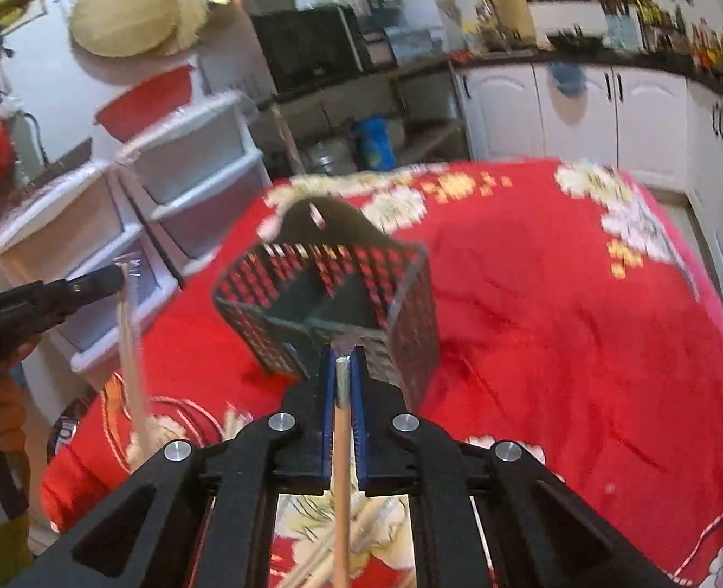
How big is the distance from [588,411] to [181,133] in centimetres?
81.3

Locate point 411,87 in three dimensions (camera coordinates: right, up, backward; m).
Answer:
(0.296, 1.151, -1.602)

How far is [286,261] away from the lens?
309 millimetres

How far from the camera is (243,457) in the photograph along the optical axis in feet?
0.204

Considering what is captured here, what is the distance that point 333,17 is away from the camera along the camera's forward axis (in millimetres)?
803

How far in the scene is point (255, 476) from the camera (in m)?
0.057

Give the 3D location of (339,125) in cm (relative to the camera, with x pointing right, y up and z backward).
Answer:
(-9.6, 76.6, -138.0)

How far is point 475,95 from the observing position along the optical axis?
1440mm

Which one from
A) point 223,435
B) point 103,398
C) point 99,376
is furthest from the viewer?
point 99,376

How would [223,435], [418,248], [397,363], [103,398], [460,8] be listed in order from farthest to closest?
[460,8], [103,398], [223,435], [418,248], [397,363]

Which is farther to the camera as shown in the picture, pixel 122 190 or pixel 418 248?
pixel 122 190

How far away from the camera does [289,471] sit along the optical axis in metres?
0.064

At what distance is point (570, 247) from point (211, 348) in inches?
18.13

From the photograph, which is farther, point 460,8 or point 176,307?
point 460,8

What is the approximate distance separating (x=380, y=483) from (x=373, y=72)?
1250mm

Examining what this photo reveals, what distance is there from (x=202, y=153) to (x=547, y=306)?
75.7cm

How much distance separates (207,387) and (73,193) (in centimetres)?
51.1

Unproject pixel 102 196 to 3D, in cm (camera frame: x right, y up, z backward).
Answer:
(-55.9, 20.5, -53.7)

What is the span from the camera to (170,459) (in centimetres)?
5.7

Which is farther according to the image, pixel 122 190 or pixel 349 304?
pixel 122 190

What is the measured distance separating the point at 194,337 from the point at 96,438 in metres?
0.212

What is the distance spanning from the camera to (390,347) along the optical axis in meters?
0.193

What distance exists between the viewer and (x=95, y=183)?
1.661ft
